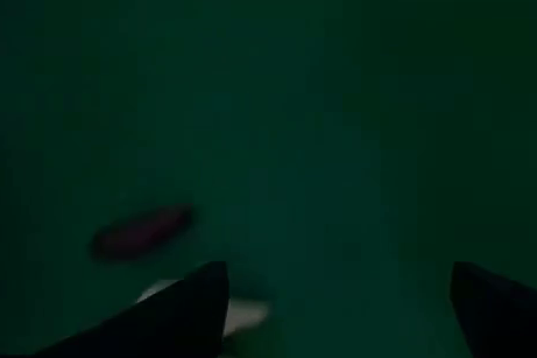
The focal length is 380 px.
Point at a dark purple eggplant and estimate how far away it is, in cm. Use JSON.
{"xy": [133, 237], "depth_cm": 21.5}
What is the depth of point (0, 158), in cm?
25.4
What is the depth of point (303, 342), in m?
0.20
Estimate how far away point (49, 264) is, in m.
0.25
